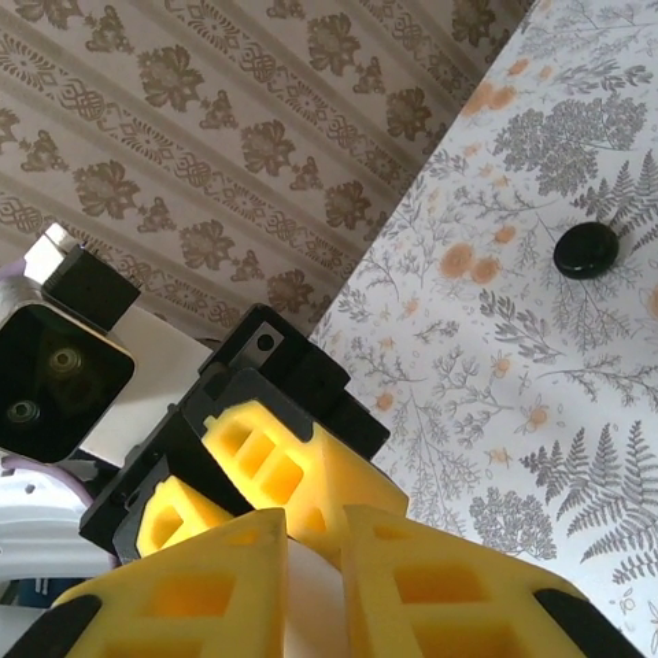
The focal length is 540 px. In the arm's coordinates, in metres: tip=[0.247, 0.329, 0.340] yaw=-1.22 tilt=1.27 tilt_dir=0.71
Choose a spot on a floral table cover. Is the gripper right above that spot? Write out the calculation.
Floral table cover: at (561, 411)
Going straight down, the gripper lands: right of the picture
Error right in the picture ≈ -0.065 m
Error up in the picture ≈ 0.171 m
Picture right, in the arm's axes = (cos(yaw), sin(yaw)) = (cos(-1.22), sin(-1.22)) = (0.344, -0.939)
Picture up, in the arm's axes = (-sin(yaw), cos(yaw)) = (0.939, 0.344)
Move = error right · picture right + error up · picture up = -0.065 · (0.344, -0.939) + 0.171 · (0.939, 0.344) = (0.138, 0.120) m
Target = tip + move = (0.247, 0.329) + (0.138, 0.120) = (0.385, 0.449) m
Distance to move = √(0.138² + 0.120²) = 0.183 m
Lined up (within 0.02 m)? 0.183 ≥ 0.02, so no
